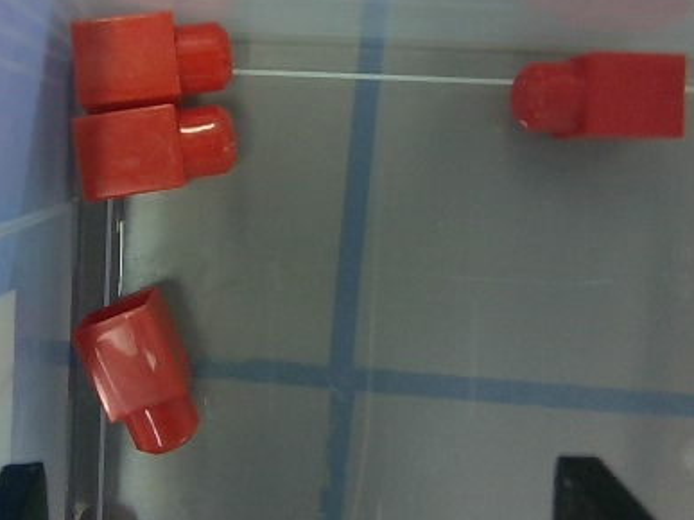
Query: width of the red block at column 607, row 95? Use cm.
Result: 3.0 centimetres
